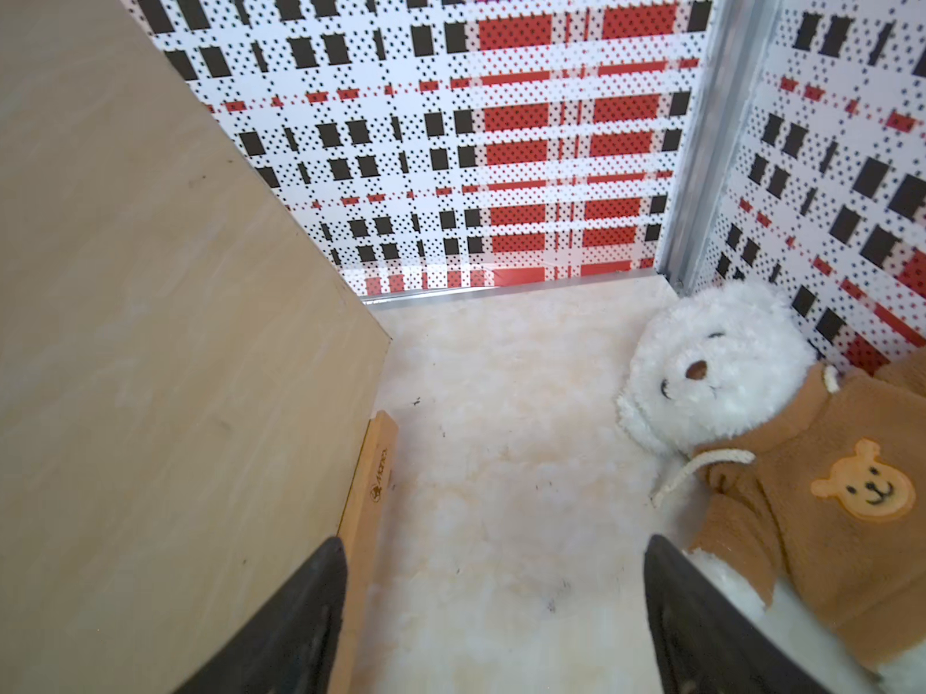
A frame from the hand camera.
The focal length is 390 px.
### How do I reposition the tool tip sideways and up or down so it's aimed at the pale wooden board at (158, 350) in mm?
146 to the left; 8 up

### Distance the end effector must still advance to come level with the pale wooden board at (158, 350) in mm?
87

### Euclidean distance, fingertips → the white teddy bear in mm?
225

